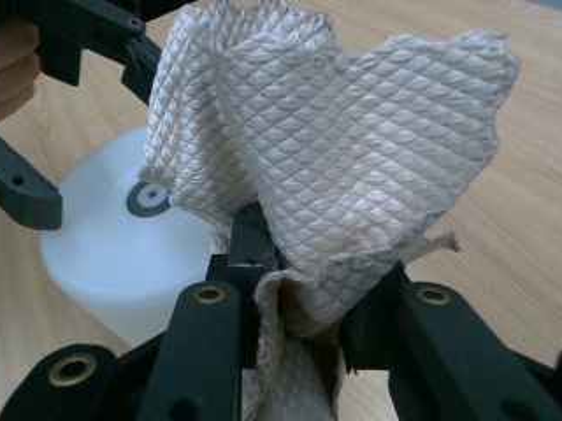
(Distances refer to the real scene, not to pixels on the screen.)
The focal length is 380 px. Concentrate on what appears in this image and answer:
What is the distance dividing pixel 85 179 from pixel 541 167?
27.9cm

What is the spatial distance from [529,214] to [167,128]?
0.788 ft

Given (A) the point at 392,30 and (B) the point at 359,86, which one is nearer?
(B) the point at 359,86

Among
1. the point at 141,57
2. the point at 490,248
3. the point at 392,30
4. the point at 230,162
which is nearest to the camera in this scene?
the point at 230,162

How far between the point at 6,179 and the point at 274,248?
0.08 metres

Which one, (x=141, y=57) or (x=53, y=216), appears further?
(x=141, y=57)

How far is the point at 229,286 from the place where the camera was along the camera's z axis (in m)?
0.07

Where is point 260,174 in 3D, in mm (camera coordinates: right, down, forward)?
(-4, -7, 72)

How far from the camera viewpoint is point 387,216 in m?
0.07

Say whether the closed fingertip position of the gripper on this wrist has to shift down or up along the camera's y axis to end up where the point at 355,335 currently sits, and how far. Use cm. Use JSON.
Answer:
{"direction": "down", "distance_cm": 1.8}

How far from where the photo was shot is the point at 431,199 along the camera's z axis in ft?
0.21

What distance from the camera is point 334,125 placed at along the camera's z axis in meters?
0.07

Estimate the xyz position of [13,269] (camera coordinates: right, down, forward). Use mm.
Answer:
(-196, 43, 269)

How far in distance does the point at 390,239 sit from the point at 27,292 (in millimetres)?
276

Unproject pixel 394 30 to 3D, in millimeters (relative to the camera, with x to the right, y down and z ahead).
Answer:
(116, -185, 396)

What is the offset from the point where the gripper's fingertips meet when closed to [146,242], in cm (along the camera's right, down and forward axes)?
(-4.5, 0.3, 0.2)

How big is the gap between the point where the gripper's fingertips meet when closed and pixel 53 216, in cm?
7.3

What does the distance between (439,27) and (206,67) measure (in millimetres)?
395

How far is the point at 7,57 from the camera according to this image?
162 millimetres

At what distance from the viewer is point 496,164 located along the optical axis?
0.888ft

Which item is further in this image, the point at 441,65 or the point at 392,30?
the point at 392,30

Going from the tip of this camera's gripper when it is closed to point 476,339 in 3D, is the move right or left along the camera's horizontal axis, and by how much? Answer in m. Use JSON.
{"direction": "right", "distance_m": 0.026}

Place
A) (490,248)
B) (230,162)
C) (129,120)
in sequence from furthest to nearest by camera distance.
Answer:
1. (129,120)
2. (490,248)
3. (230,162)

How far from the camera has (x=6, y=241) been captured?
286mm

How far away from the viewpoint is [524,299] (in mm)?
211

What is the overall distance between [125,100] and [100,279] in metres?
0.32

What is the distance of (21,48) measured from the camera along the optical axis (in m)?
0.16
